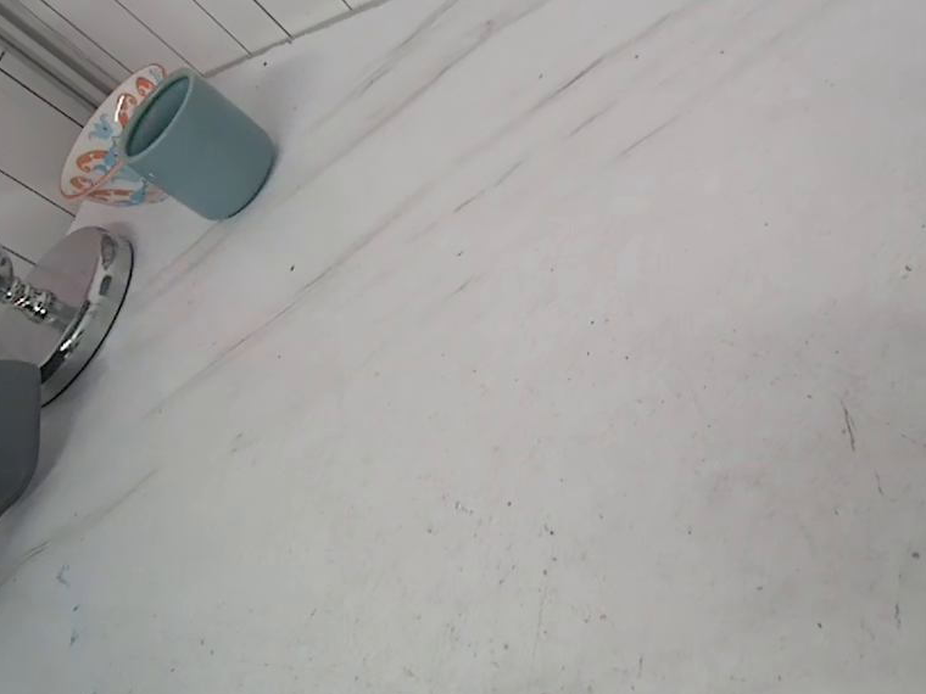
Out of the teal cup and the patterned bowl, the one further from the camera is the patterned bowl.
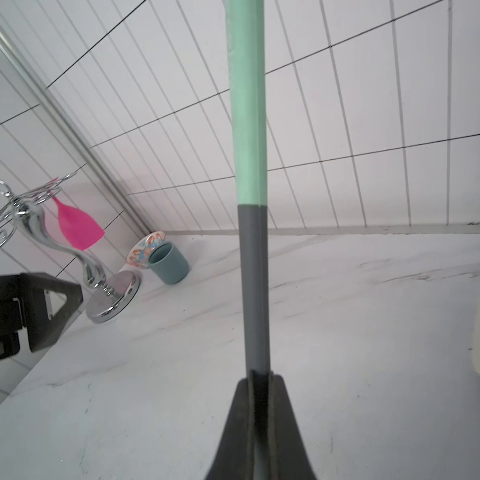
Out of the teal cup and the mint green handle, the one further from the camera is the teal cup.
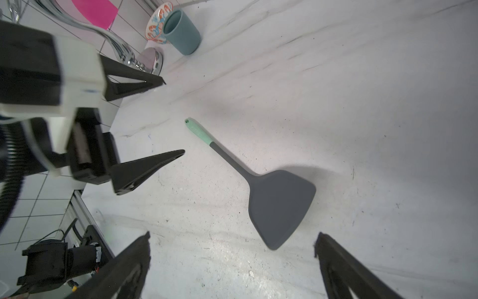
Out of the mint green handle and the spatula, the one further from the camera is the mint green handle.
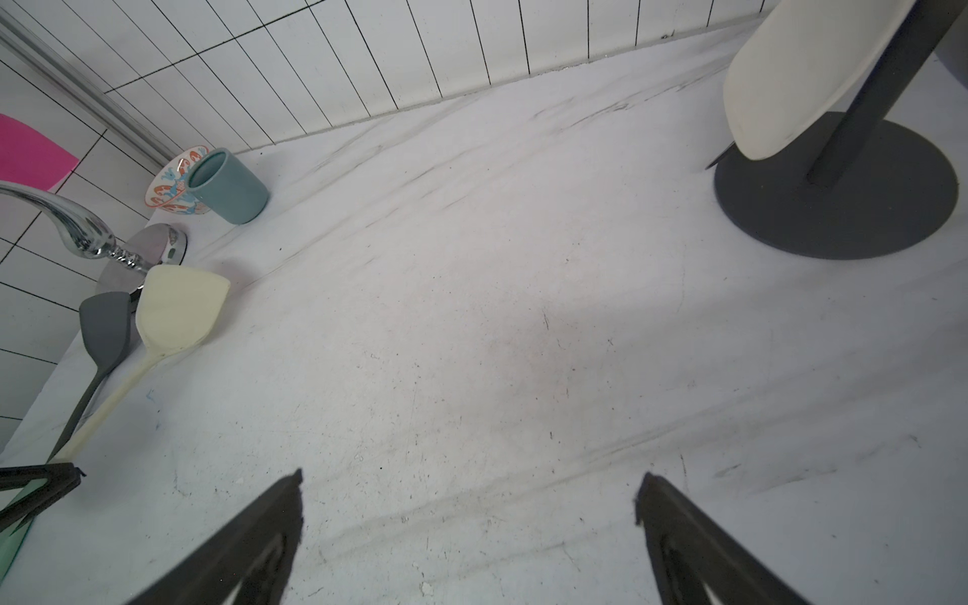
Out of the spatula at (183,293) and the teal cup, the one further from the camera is the teal cup.
